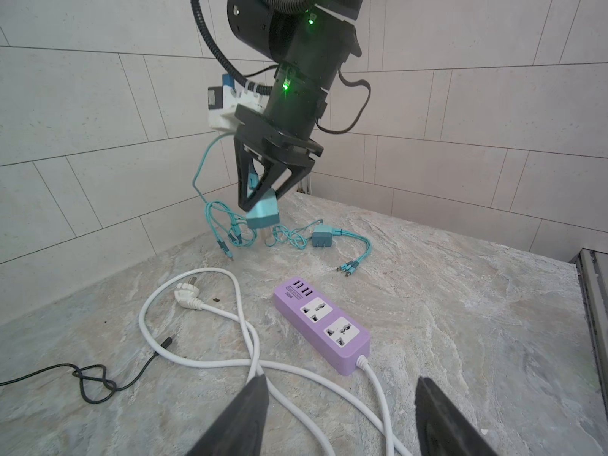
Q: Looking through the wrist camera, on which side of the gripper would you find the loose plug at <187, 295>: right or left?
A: left
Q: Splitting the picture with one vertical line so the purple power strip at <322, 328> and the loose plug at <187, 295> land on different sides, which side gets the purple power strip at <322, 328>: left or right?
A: right
